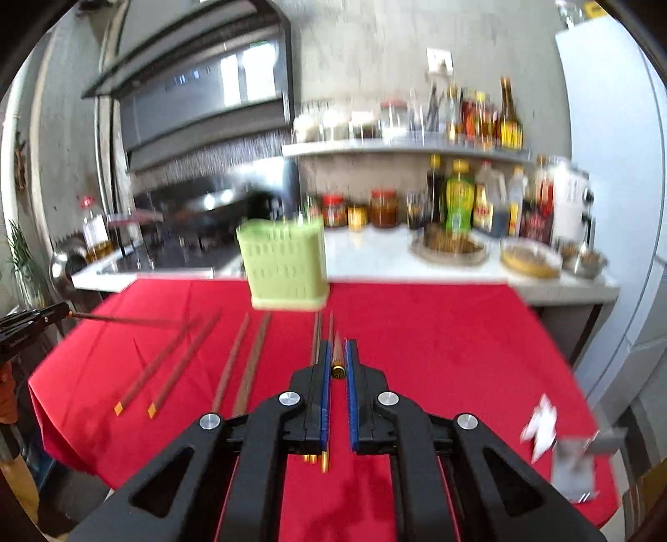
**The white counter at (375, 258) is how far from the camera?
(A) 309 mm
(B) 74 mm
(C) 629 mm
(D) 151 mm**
(C)

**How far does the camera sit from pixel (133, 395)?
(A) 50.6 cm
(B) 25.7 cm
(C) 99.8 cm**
(B)

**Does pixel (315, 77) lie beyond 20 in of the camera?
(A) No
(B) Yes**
(B)

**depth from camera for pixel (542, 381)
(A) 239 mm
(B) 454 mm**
(A)

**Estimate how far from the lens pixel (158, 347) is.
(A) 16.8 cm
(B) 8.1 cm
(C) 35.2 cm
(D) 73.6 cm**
(C)

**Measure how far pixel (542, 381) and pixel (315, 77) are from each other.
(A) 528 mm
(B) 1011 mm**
(B)

